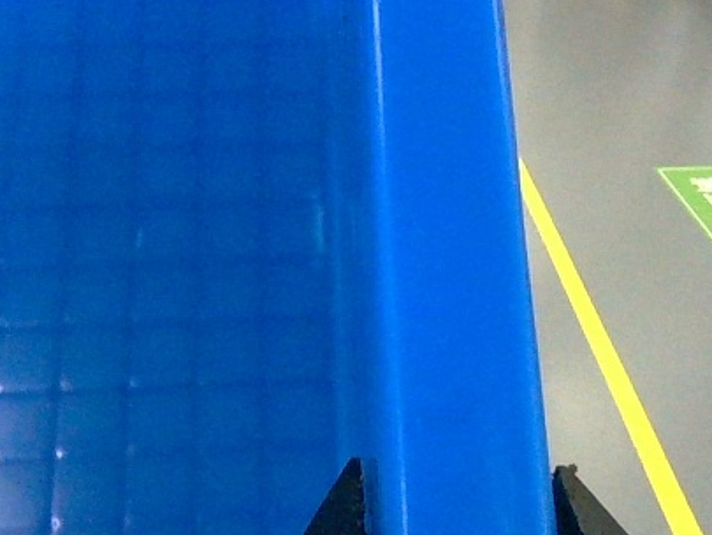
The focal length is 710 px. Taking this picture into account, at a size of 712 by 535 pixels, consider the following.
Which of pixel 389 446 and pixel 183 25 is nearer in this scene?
pixel 389 446

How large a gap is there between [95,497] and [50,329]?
0.183 ft

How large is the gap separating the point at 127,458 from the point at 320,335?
0.07m

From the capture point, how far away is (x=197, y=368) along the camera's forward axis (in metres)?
0.23

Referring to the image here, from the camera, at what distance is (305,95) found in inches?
10.38

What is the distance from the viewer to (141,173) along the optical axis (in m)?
0.25

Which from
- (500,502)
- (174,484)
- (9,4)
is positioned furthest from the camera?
(9,4)

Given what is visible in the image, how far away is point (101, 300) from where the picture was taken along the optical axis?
0.763 ft

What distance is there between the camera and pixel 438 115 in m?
0.08

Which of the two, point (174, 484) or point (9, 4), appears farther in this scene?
point (9, 4)

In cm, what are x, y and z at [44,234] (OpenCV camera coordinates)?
(-10.3, -1.1, 23.9)

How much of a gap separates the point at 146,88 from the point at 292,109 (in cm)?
5.2

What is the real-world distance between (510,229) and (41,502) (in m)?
0.19

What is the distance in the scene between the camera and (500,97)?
82 mm

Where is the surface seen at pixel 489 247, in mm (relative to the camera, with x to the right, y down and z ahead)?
(14, -2, 75)

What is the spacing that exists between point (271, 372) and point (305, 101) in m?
0.10

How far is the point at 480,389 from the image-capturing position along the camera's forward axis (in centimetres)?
7.1

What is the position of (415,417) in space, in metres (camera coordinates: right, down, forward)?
(0.006, 0.015, 0.070)

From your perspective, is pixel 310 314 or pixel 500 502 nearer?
pixel 500 502

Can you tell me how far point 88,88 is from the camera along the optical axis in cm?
25.6

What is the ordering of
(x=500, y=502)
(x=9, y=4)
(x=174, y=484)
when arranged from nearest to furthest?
(x=500, y=502) < (x=174, y=484) < (x=9, y=4)

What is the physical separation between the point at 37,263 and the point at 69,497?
0.08 metres

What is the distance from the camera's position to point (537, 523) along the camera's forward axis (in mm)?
67
